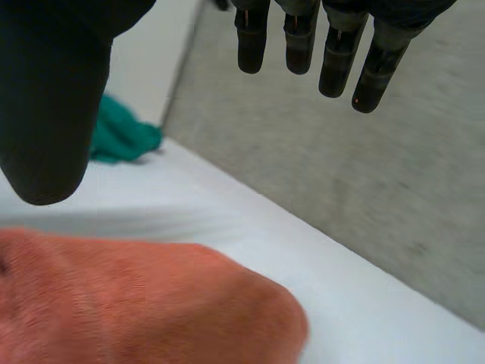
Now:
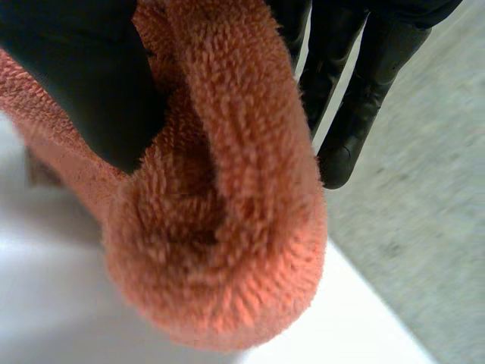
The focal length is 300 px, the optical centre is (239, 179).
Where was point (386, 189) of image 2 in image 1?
[395, 200]
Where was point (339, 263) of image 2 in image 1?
[378, 280]
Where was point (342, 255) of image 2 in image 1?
[379, 267]
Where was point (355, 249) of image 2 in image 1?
[387, 259]
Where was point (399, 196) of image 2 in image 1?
[408, 203]
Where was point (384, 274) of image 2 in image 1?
[421, 274]
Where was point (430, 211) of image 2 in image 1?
[439, 208]
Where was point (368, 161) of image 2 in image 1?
[371, 180]
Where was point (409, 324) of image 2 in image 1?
[460, 313]
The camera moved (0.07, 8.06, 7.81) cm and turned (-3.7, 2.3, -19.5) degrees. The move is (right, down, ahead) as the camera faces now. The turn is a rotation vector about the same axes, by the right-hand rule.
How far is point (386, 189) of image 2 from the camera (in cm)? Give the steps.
In image 1: (395, 200)
Lens distortion: small
With the camera's turn undone = (395, 200) rotated by (3.7, -2.3, 19.5) degrees = (367, 228)
Shift in y = 228 - 189 = 39 px
Pixels from centre = 228 - 179 = 49 px
Depth = (focal length * move down - pixels from centre * move ahead) / shift = (300 * 8.06 - 49 * 7.81) / 39 = (2418 - 382.69) / 39 = 2035.31 / 39 = 52.2 cm
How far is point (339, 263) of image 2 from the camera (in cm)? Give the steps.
In image 1: (378, 280)
Lens distortion: small
With the camera's turn undone = (378, 280) rotated by (3.7, -2.3, 19.5) degrees = (324, 295)
Shift in y = 295 - 263 = 32 px
Pixels from centre = 295 - 179 = 116 px
Depth = (focal length * move down - pixels from centre * move ahead) / shift = (300 * 8.06 - 116 * 7.81) / 32 = (2418 - 905.96) / 32 = 1512.04 / 32 = 47.3 cm
